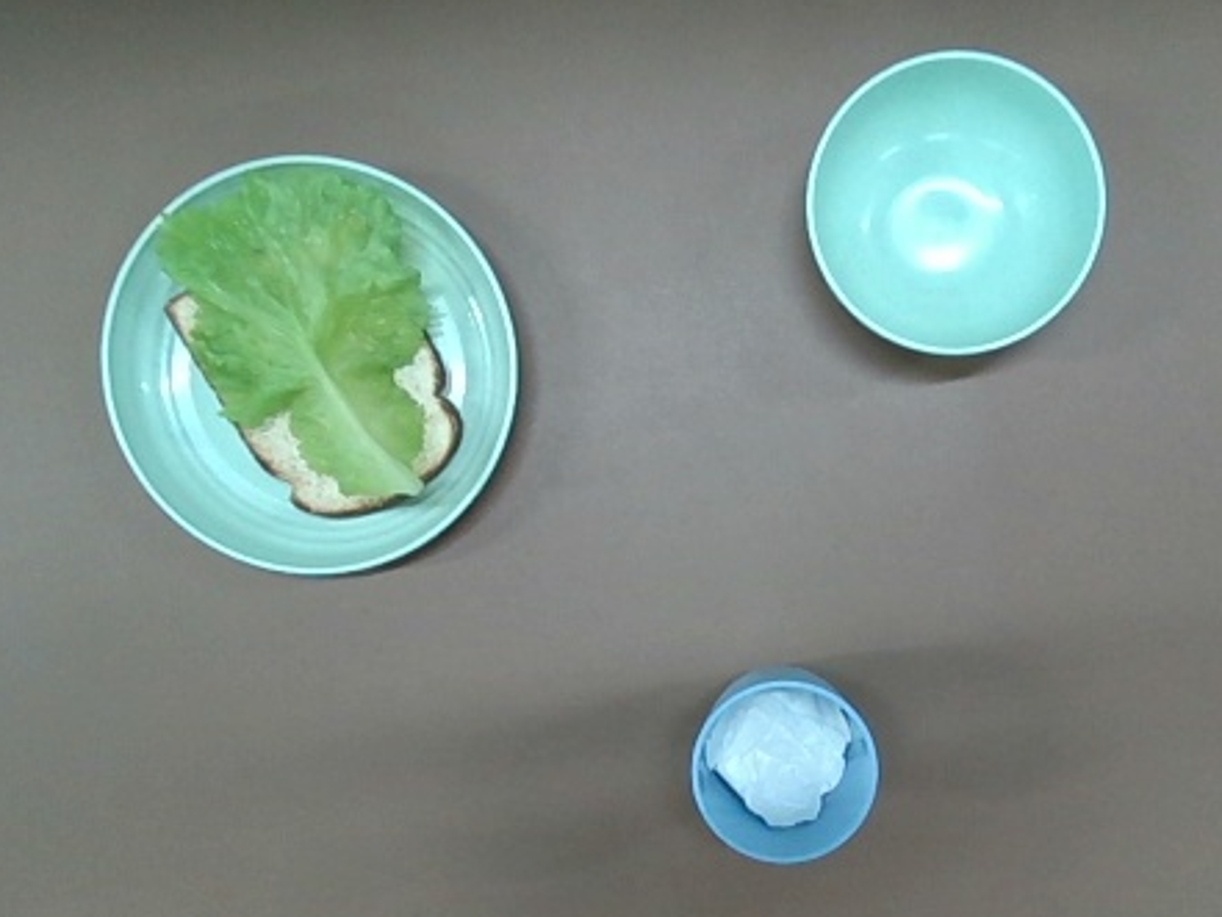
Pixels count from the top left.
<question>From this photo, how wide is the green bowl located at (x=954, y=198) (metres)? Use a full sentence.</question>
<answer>The span of the green bowl located at (x=954, y=198) from edge to edge is 0.136 m.</answer>
